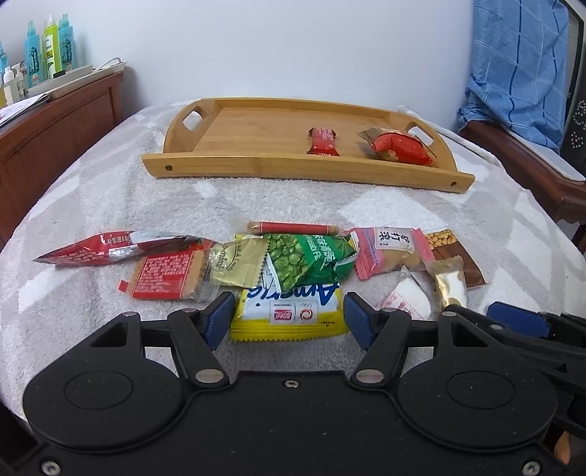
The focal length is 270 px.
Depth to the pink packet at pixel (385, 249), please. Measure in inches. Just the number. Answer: 7.6
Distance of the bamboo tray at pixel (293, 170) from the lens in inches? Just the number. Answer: 10.6
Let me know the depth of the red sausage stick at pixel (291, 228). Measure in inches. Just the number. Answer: 7.5
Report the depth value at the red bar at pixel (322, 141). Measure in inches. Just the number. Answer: 11.8
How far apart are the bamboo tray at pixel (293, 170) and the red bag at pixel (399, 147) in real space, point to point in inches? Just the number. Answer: 5.2
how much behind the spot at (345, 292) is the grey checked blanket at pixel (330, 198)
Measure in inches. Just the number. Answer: 2.9
